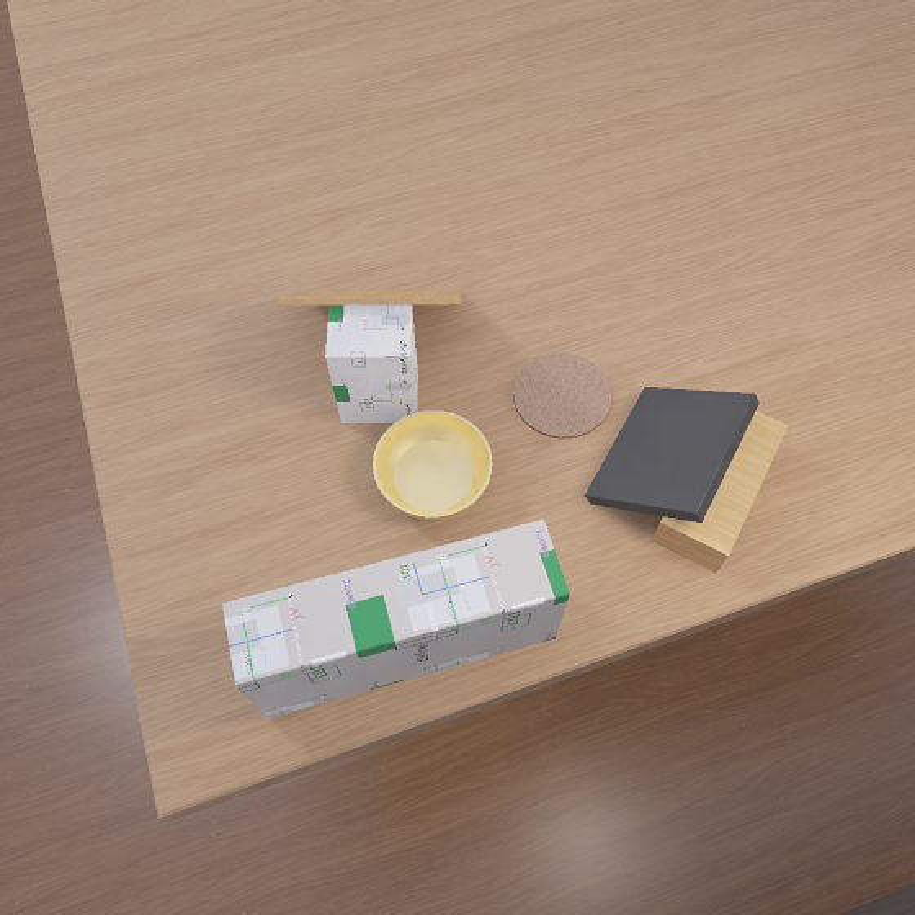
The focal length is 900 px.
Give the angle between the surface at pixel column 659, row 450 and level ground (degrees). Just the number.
34
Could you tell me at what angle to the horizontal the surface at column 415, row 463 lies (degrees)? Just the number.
0
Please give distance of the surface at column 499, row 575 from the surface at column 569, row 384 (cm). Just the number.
25.1
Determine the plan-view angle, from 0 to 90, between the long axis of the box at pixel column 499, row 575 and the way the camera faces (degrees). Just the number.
75
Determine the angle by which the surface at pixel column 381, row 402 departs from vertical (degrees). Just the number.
0
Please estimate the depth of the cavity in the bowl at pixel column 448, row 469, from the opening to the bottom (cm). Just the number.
2.4
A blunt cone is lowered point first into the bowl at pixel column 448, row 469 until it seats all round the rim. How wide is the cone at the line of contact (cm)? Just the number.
9.3
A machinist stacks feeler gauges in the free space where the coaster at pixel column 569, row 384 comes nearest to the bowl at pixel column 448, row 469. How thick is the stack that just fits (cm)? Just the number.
5.1
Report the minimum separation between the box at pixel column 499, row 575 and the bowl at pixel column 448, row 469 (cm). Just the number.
5.4
